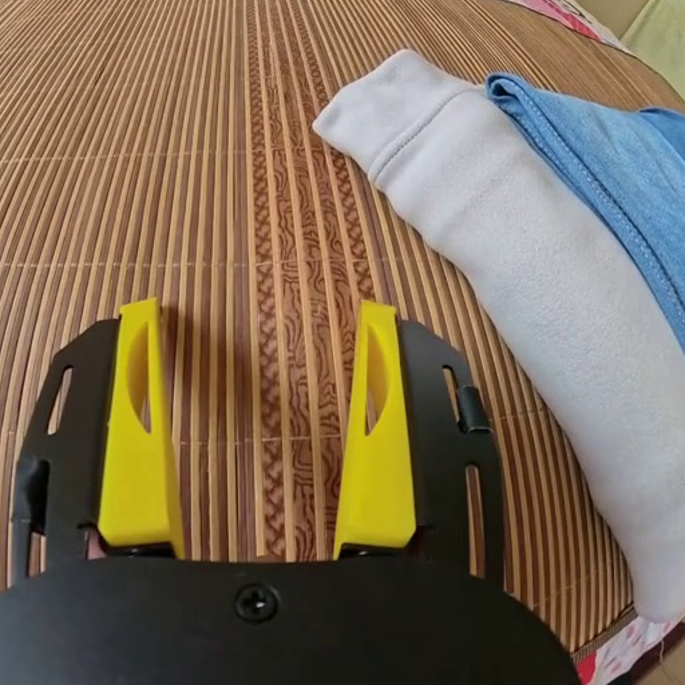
**Question:** please estimate depth for pixel 189,502
1: 0.117 metres
2: 0.075 metres
**Answer:** 1

**Question:** please estimate depth for pixel 566,177
1: 0.241 metres
2: 0.157 metres
**Answer:** 2

**Question:** please estimate depth for pixel 455,94
1: 0.327 metres
2: 0.695 metres
3: 0.154 metres
**Answer:** 3

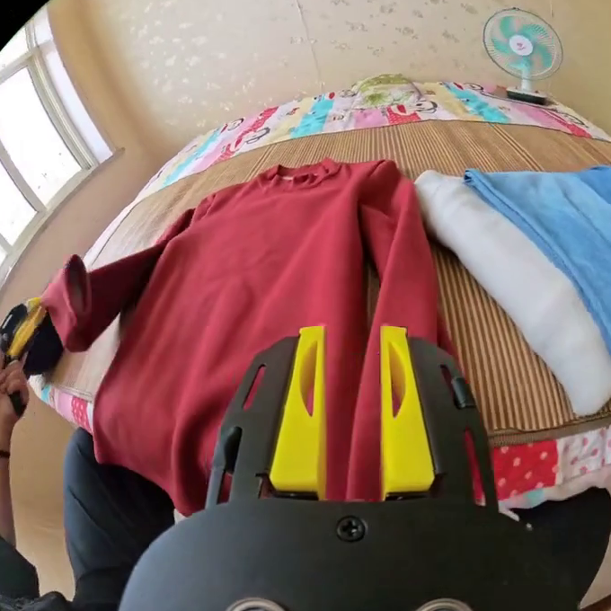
**Question:** please estimate depth for pixel 505,474
1: 0.121 metres
2: 0.069 metres
**Answer:** 1

**Question:** please estimate depth for pixel 438,115
1: 0.818 metres
2: 0.374 metres
3: 0.553 metres
**Answer:** 3

**Question:** please estimate depth for pixel 497,444
1: 0.341 metres
2: 0.212 metres
3: 0.546 metres
4: 0.132 metres
**Answer:** 4

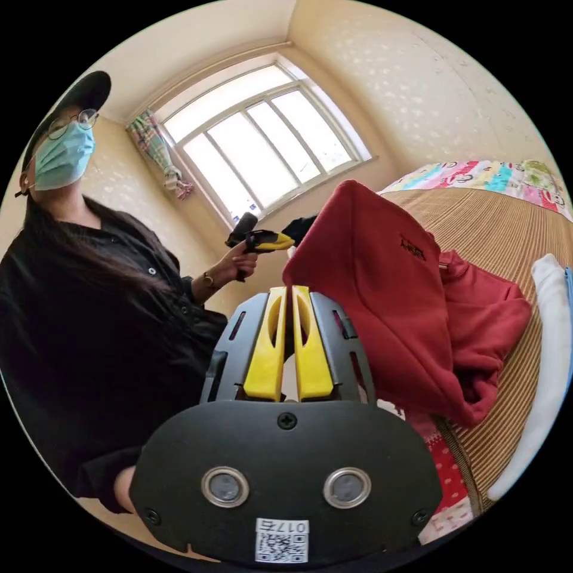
**Question:** please estimate depth for pixel 345,162
1: 3.921 metres
2: 1.380 metres
3: 2.769 metres
4: 1.955 metres
**Answer:** 2

**Question:** please estimate depth for pixel 230,173
1: 2.380 metres
2: 1.376 metres
**Answer:** 2

**Question:** please estimate depth for pixel 316,434
1: 0.011 metres
2: 0.017 metres
3: 0.026 metres
4: 0.040 metres
**Answer:** 4

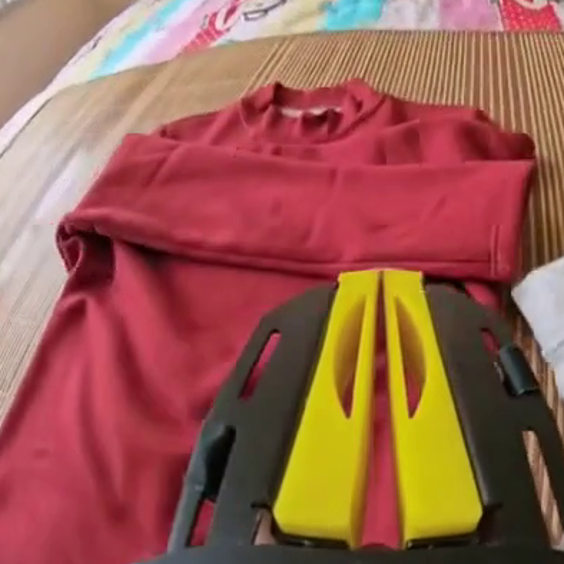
**Question:** please estimate depth for pixel 345,470
1: 0.065 metres
2: 0.039 metres
**Answer:** 1

**Question:** please estimate depth for pixel 268,407
1: 0.079 metres
2: 0.022 metres
3: 0.150 metres
4: 0.042 metres
**Answer:** 1

**Question:** please estimate depth for pixel 478,365
1: 0.156 metres
2: 0.078 metres
**Answer:** 2

